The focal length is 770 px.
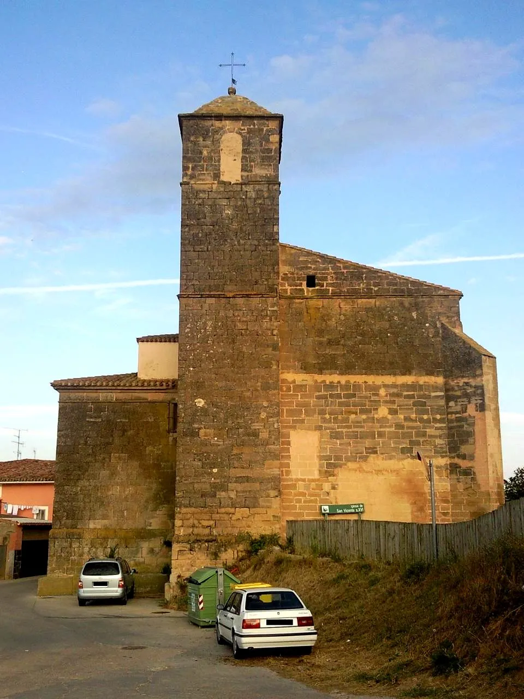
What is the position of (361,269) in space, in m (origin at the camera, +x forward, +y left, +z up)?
(22.33, -2.87, 2.31)

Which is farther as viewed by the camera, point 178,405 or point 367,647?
point 178,405

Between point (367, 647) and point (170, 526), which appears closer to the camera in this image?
point (367, 647)

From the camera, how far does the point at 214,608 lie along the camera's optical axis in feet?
51.5

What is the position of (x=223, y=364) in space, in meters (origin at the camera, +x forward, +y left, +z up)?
(21.16, 1.05, -0.41)

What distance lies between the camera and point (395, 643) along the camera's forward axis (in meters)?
10.7

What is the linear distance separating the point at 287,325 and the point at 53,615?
381 inches

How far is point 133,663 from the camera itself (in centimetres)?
1118

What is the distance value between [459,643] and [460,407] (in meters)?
12.1

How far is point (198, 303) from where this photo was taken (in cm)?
2155

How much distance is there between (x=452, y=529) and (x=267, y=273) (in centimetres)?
1074

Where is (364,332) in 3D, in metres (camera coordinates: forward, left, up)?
(21.84, -2.91, 0.47)

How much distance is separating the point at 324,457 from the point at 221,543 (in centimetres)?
362

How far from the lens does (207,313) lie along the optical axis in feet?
70.5

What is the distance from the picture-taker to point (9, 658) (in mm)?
11766

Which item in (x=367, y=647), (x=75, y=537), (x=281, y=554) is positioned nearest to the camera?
(x=367, y=647)

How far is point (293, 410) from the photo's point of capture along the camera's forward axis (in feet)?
70.3

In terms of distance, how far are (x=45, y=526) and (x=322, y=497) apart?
21.3 meters

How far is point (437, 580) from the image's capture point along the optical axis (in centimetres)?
1165

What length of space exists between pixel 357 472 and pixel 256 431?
301cm

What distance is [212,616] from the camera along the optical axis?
15.5m

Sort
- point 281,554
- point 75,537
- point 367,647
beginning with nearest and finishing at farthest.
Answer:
1. point 367,647
2. point 281,554
3. point 75,537
